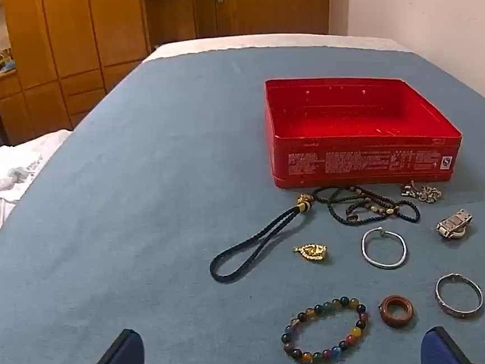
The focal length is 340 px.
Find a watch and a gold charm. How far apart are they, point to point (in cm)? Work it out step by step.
Watch: pixel (453, 225), depth ≈ 33.9 cm
Gold charm: pixel (312, 252), depth ≈ 32.5 cm
Offset across the image ≈ 16.0 cm
Depth offset = 33.9 - 32.5 = 1.4 cm
Straight-line distance = √(offset across the image² + depth offset²) = √(16.0² + 1.4²) = 16.1 cm
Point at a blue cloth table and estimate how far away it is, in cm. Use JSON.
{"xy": [170, 243], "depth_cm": 34.4}
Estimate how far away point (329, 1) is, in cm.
229.5
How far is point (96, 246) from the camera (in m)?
0.342
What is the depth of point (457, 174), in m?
0.439
